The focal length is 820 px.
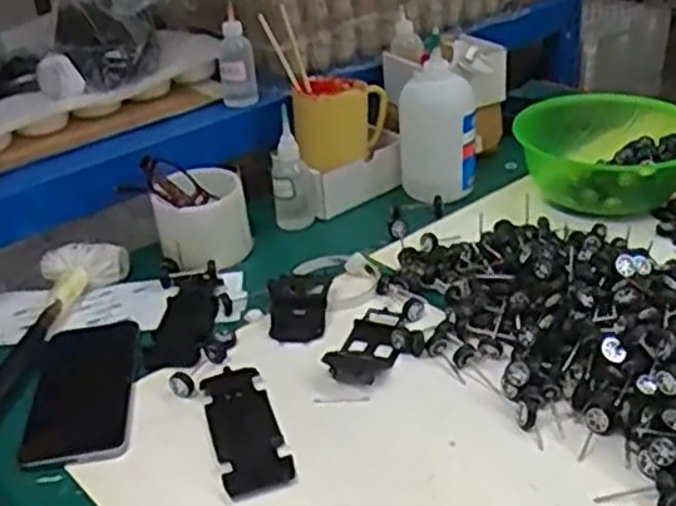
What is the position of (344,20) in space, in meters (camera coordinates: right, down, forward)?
(0.008, -0.276, 0.970)

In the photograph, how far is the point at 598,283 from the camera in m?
0.646

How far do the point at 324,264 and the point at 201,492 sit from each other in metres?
0.289

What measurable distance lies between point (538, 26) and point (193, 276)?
0.713 meters

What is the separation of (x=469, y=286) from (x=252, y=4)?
1.444 ft

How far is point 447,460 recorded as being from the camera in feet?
1.824

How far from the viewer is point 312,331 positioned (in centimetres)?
68.8

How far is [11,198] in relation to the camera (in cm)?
75.9

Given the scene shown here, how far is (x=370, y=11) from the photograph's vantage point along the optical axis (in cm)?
98.8

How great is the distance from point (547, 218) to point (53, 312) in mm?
475

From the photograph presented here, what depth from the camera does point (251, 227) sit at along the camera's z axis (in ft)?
2.777

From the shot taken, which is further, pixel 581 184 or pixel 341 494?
pixel 581 184

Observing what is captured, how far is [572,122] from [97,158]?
1.705 ft

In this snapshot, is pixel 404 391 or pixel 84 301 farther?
pixel 84 301

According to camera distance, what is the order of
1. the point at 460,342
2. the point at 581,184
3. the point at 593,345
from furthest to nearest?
1. the point at 581,184
2. the point at 460,342
3. the point at 593,345

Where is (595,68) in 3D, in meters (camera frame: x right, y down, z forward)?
(0.412, -0.296, 1.300)

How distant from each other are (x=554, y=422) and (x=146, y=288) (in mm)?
398

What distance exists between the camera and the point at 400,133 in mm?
885

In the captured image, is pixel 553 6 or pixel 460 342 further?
pixel 553 6

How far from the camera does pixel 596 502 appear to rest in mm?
510

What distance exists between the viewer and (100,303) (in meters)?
0.759

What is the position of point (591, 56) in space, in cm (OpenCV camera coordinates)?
(40.2, -31.2, 128.9)

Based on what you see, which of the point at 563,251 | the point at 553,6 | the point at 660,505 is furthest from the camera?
the point at 553,6
